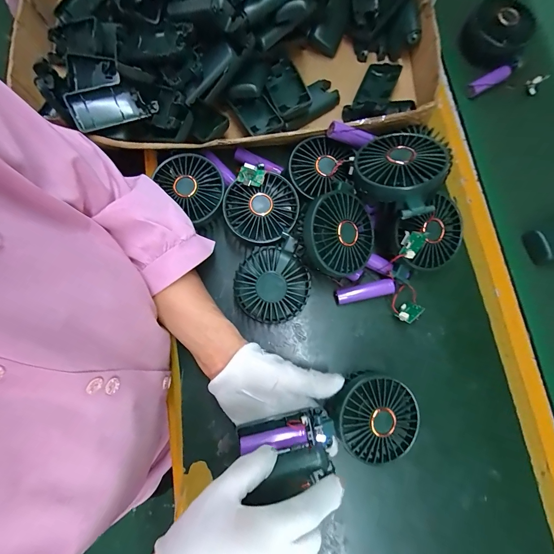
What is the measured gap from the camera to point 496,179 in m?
0.45

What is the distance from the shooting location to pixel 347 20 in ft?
1.33

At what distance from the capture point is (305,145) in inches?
14.12

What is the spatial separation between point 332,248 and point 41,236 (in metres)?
0.24

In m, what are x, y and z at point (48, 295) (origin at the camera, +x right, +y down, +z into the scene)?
(-0.155, 0.013, 0.201)

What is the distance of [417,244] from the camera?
12.33 inches

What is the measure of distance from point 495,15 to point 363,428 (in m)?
0.57

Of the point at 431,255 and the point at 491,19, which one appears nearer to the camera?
the point at 431,255

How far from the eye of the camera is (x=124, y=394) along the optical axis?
243 mm

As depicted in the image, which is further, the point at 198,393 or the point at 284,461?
the point at 198,393

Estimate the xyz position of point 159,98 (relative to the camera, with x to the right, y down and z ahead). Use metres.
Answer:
(-0.141, -0.214, 0.360)

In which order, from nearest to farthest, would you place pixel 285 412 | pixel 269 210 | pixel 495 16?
pixel 285 412 < pixel 269 210 < pixel 495 16

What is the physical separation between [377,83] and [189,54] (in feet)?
0.80

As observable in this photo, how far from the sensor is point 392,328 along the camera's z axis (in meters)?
0.36

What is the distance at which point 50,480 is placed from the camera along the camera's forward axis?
0.651 feet

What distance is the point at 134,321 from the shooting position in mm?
266

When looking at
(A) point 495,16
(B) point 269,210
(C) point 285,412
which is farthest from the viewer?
(A) point 495,16

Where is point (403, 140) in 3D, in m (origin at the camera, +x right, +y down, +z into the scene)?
(0.132, -0.142, 0.314)

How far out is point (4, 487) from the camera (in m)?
0.18

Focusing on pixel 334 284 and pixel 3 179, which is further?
pixel 334 284

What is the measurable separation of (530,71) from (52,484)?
696 millimetres

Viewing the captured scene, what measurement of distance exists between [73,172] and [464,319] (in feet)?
1.44

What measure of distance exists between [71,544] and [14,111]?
0.31 meters
